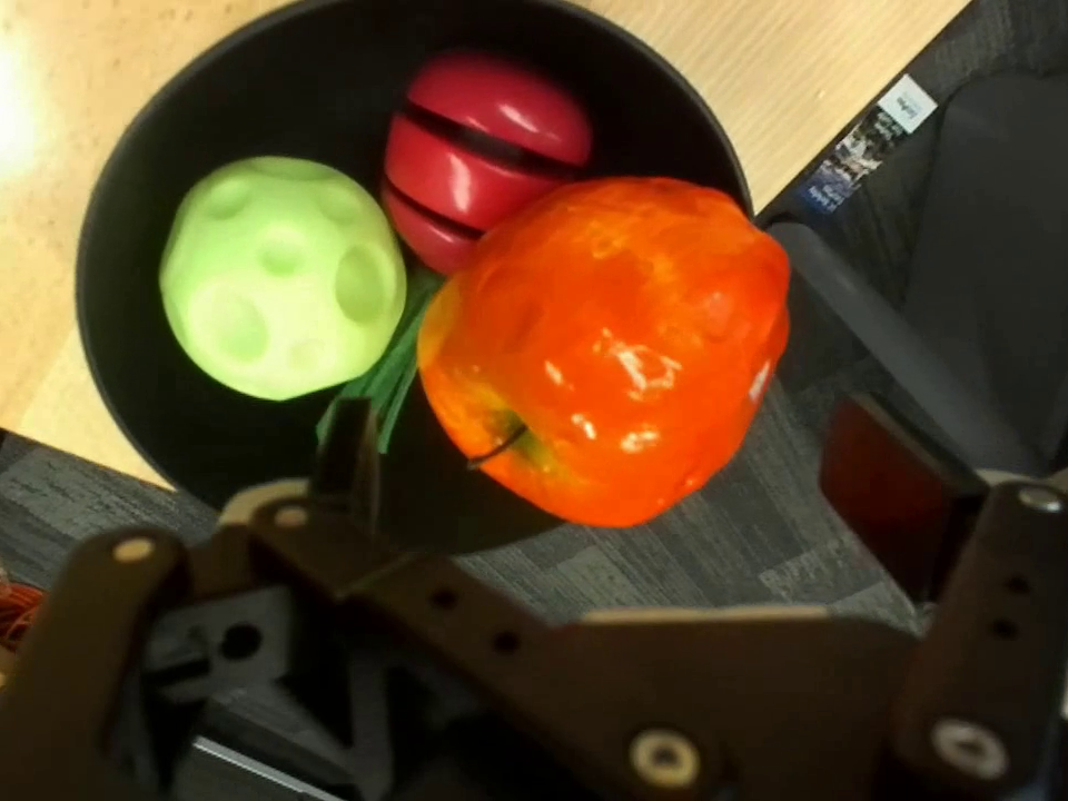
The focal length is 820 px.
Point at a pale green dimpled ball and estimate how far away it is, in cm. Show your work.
Position in the image: (284, 278)
Edge pixels: (164, 308), (396, 243)
Span in pixels = √((396 − 164)² + (308 − 243)²) = 241 px
Actual span ≈ 7.0 cm
Distance from the camera = focal length × actual span ÷ span in pixels = 820 × 7.0 ÷ 241 = 23.8 cm
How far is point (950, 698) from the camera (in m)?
0.072
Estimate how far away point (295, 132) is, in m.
0.245
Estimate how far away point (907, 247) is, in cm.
114.8
